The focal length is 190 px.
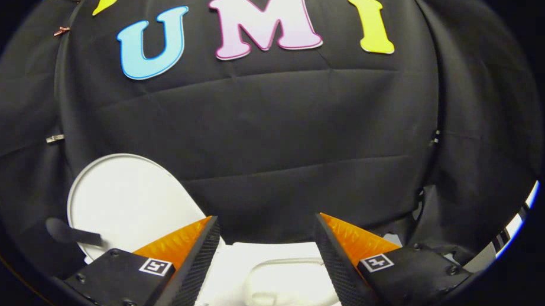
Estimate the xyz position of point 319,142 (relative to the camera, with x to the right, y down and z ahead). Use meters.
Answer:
(0.152, -0.039, 0.602)

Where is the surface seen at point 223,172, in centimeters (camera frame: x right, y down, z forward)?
(-16.4, 7.9, 62.8)

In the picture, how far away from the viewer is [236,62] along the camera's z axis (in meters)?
0.48

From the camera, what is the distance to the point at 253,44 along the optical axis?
463 millimetres

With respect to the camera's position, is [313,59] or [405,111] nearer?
[313,59]

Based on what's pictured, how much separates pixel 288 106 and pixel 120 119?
62.4cm

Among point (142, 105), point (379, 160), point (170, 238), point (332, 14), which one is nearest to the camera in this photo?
point (170, 238)

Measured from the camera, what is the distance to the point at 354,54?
1.574ft

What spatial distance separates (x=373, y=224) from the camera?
0.82 metres

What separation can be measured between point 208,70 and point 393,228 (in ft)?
4.25

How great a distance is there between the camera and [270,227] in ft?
2.48

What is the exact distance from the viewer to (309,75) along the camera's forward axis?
507 millimetres

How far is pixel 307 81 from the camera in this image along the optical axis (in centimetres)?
51.5

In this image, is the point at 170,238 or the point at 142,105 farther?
the point at 142,105

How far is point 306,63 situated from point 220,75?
255mm

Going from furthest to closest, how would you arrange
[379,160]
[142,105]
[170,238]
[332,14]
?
1. [379,160]
2. [142,105]
3. [332,14]
4. [170,238]

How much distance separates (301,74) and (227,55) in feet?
0.74

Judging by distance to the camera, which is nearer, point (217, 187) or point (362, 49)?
point (362, 49)

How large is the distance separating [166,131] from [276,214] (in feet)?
1.75

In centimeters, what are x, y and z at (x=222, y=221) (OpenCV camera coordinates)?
(-20.3, 33.3, 72.7)

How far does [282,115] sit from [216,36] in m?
0.35

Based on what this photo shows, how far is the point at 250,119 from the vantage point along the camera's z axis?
1.821 feet

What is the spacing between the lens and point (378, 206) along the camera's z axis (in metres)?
0.77
